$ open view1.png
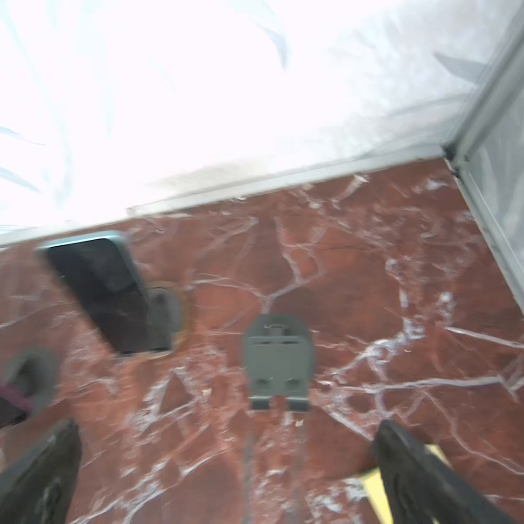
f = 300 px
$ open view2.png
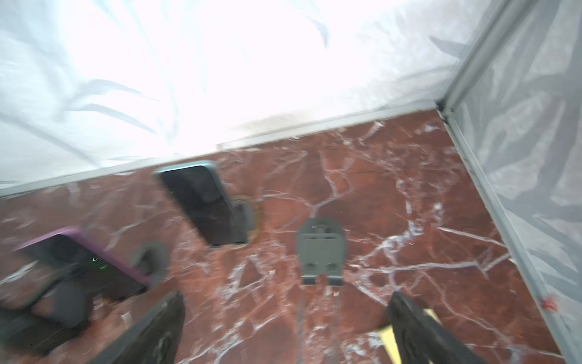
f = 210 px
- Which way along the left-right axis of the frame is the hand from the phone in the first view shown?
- right
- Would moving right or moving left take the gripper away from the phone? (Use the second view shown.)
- right
